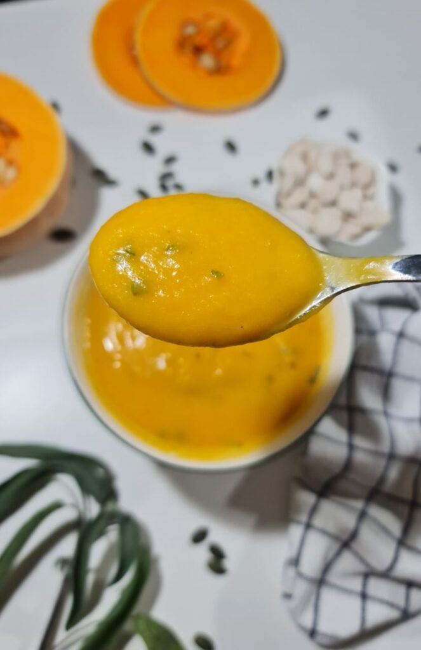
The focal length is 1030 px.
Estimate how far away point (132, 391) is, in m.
0.503
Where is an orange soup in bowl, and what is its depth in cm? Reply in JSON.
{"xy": [202, 383], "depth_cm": 50.1}
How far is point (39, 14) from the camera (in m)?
0.599
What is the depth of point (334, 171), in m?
0.560
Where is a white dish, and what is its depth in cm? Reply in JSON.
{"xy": [207, 465], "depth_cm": 49.0}
